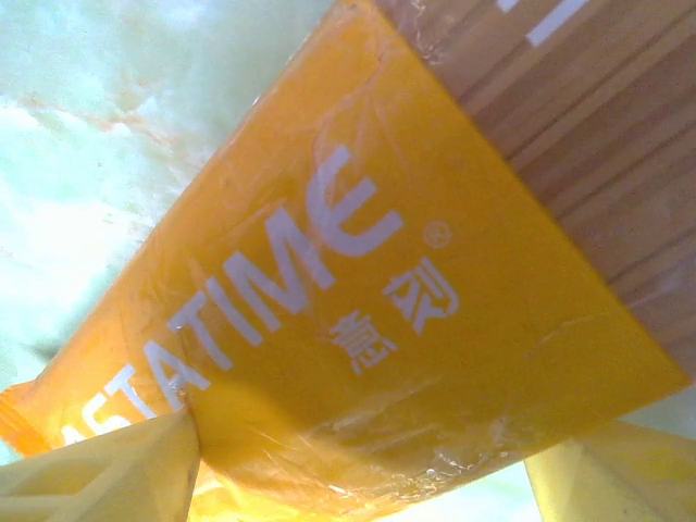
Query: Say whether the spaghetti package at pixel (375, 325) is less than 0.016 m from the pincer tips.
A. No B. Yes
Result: A
